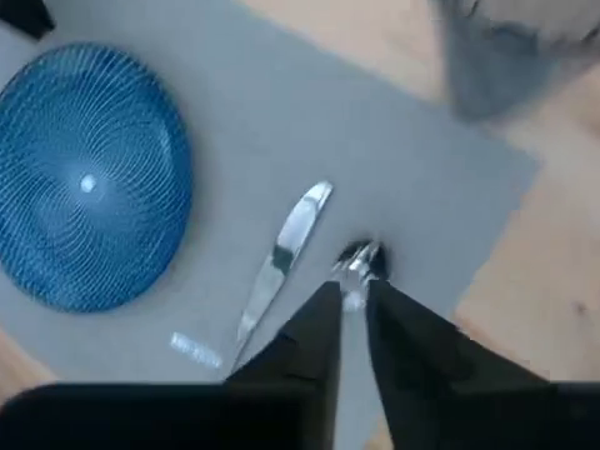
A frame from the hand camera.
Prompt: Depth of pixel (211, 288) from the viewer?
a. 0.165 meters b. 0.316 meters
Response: b

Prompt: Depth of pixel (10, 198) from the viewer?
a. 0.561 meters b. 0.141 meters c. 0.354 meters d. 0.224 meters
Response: c

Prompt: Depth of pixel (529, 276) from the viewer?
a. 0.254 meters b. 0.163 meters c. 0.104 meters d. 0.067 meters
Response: a

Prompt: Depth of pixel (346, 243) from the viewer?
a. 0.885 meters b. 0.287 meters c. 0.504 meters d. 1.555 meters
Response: b

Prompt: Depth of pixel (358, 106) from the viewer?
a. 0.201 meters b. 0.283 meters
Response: b

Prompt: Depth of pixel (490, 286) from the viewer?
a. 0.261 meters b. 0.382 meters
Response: a

